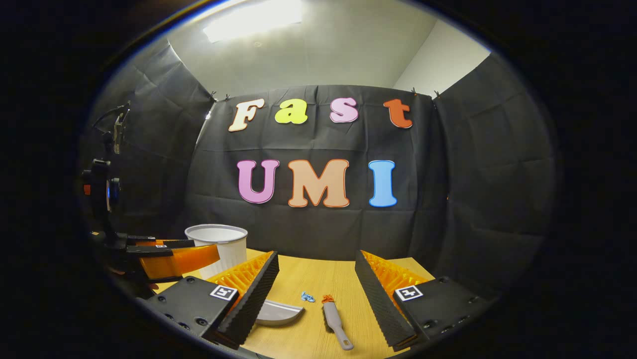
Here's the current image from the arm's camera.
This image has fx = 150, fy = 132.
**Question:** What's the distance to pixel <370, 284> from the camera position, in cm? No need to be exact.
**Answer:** About 9 cm

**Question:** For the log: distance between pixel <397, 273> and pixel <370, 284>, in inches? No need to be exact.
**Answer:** About 1 in

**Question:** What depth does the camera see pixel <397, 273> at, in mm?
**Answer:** About 84 mm

